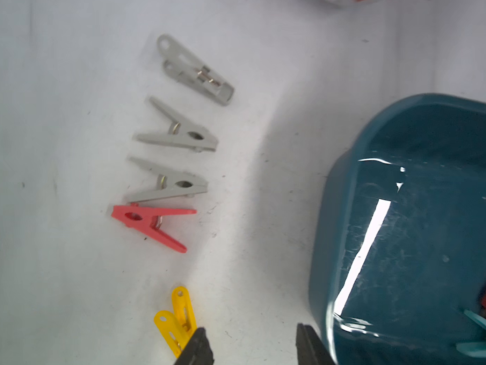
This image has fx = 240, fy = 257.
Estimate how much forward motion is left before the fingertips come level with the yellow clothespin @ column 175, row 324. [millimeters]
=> In the pointing direction, the distance still to close between the jaws and the yellow clothespin @ column 175, row 324 is 51 mm.
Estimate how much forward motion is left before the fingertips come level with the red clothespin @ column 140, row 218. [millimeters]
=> In the pointing direction, the distance still to close between the jaws and the red clothespin @ column 140, row 218 is 80 mm.
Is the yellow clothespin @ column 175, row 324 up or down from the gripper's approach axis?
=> To aim directly at the yellow clothespin @ column 175, row 324, the end effector must shift, in its own frame, down.
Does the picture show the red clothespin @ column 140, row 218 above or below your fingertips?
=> The red clothespin @ column 140, row 218 appears above the fingertips in the picture.
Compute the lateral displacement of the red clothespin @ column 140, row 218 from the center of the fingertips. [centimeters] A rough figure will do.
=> The arm's lateral step to align the jaws with the red clothespin @ column 140, row 218 is 7 cm left.
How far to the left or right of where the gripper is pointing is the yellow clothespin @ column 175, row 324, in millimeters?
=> The off-center distance of the yellow clothespin @ column 175, row 324 from the gripper centerline is 52 mm left.
